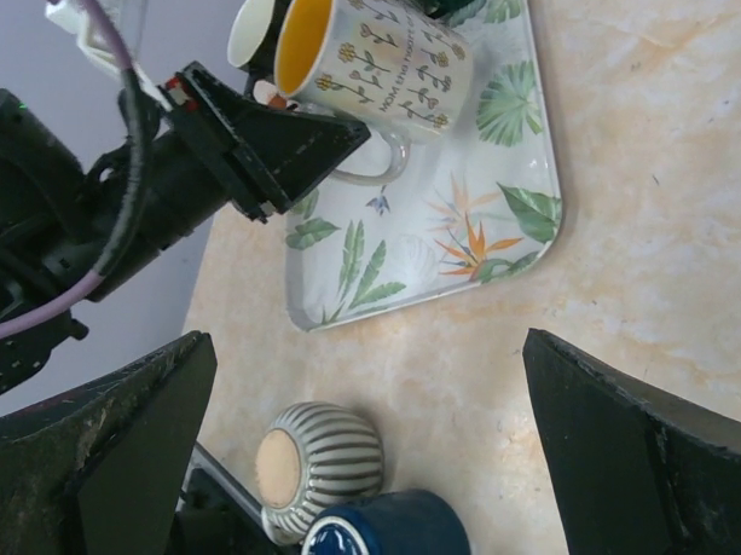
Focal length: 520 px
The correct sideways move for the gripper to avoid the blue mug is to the left.
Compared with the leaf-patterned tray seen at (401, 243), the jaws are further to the left in the image.
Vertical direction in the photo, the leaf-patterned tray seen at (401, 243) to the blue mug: down.
